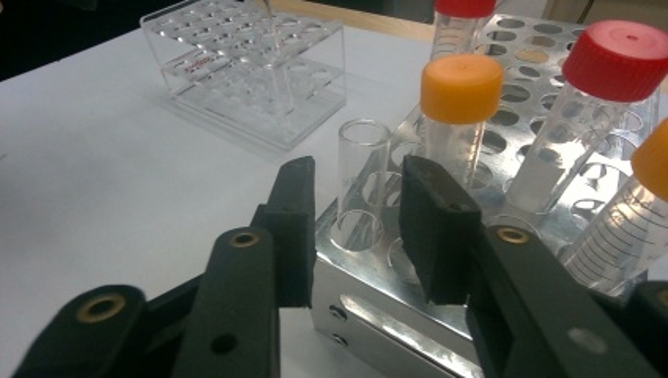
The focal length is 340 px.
Q: Give the depth of pixel (571, 158) relative to the camera.
a) 25 centimeters
b) 38 centimeters
c) 10 centimeters
d) 16 centimeters
A: c)
Q: Who's farther from the camera here, pixel (123, 161) or pixel (632, 218)?
a) pixel (632, 218)
b) pixel (123, 161)
A: b)
Q: Pixel (174, 49) is how far from the camera?
a) 42 centimeters
b) 19 centimeters
c) 9 centimeters
d) 4 centimeters
A: a)
Q: Say how far pixel (301, 271) is from pixel (632, 218).
a) 4 centimeters
b) 8 centimeters
A: b)
Q: Who's farther from the camera here, pixel (388, 277) or pixel (100, 103)?
a) pixel (100, 103)
b) pixel (388, 277)
A: a)
Q: What distance separates pixel (571, 158) from pixel (123, 161)?
a) 57 centimeters
b) 29 centimeters
c) 213 centimeters
d) 110 centimeters
A: b)
